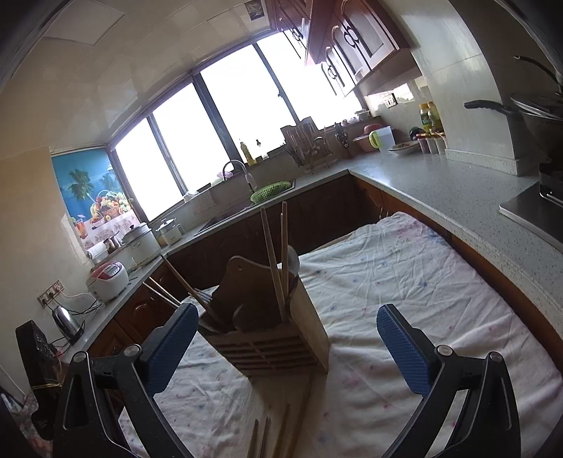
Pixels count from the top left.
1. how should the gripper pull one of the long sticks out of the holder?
Pinch one stick near its upper end and lift slowly along its length so the holder doesn't tip.
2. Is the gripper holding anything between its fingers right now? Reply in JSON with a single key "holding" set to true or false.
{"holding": false}
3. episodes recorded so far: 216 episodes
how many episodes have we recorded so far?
216 episodes
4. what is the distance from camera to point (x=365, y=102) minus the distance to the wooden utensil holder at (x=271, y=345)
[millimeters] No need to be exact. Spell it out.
One thousand two hundred thirty-two millimetres.
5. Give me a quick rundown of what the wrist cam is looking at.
It's a kitchen seen at a tilt, with a utensil holder full of long sticks and utensils on a surface covered by a pale, wrinkled cloth. Behind it, a counter runs along the wall under a bright window, with a sink, cookware and bottles, plus dark wood cabinets above and below. The gripper's two padded fingers show at the bottom of the frame.
